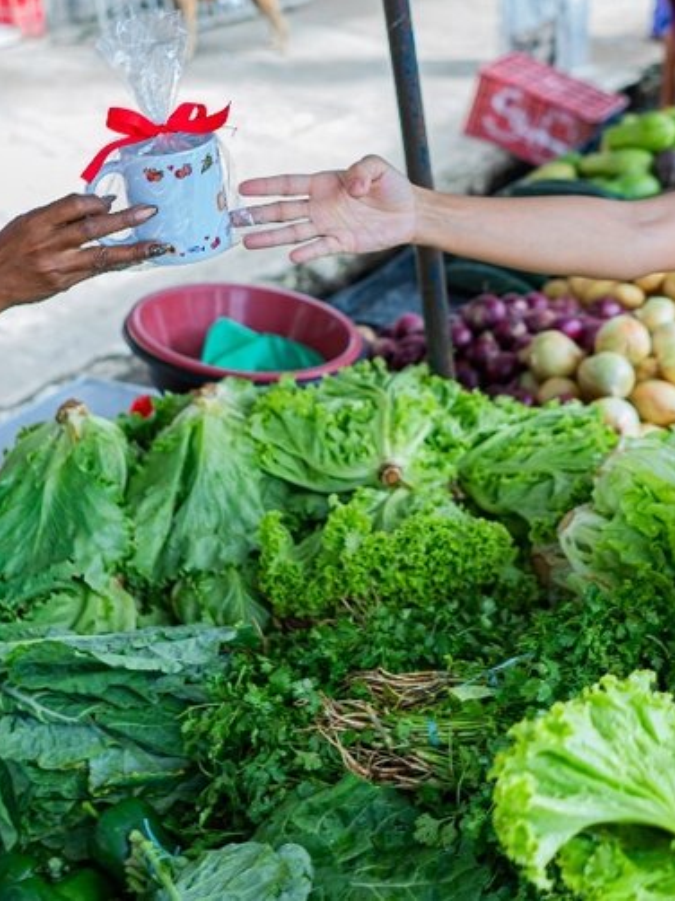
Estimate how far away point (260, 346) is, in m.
3.85
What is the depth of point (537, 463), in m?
2.75
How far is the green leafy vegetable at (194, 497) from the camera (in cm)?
263.9
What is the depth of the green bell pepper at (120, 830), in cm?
200.6
